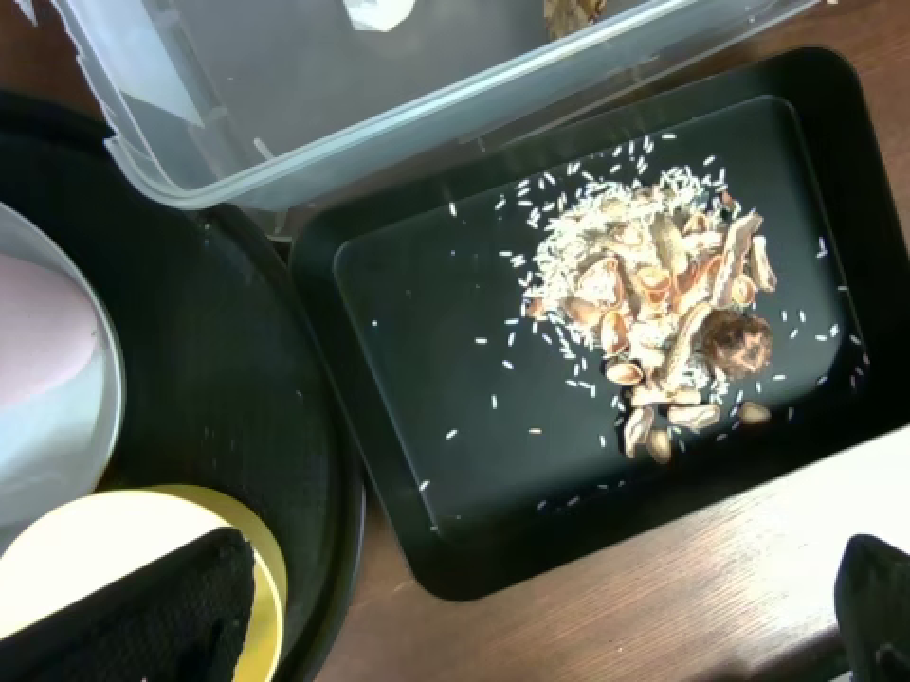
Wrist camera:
From the fingertips, the distance to the yellow bowl at (105, 533) comes to 24.8 centimeters.
Depth-wise, along the approach, the black rectangular tray at (531, 499) lies in front of the fingers by 18.5 centimeters.
The lateral move that lines the hand up with the black rectangular tray at (531, 499) is 0.6 centimeters to the left.
